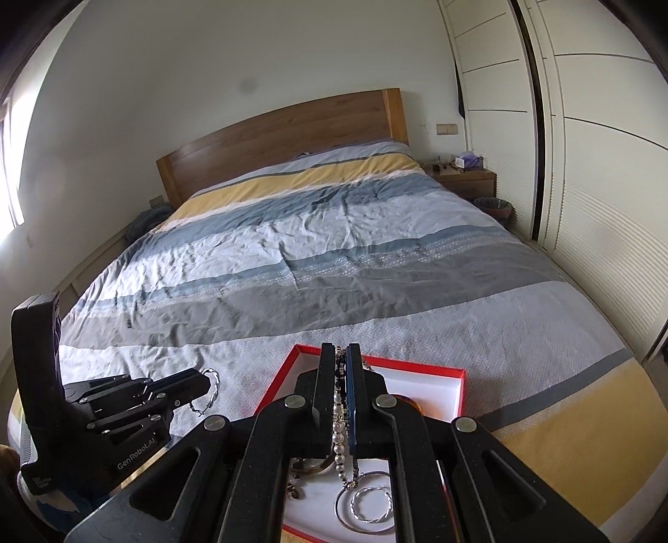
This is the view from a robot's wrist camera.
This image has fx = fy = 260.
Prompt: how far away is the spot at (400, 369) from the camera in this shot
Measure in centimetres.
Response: 26.9

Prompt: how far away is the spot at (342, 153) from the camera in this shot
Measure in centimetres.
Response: 135.2

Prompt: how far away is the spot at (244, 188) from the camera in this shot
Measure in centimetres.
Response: 129.6

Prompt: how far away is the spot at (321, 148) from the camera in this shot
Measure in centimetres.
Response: 154.2

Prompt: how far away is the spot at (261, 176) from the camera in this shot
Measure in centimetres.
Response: 132.4

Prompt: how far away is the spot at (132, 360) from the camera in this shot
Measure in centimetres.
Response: 39.1

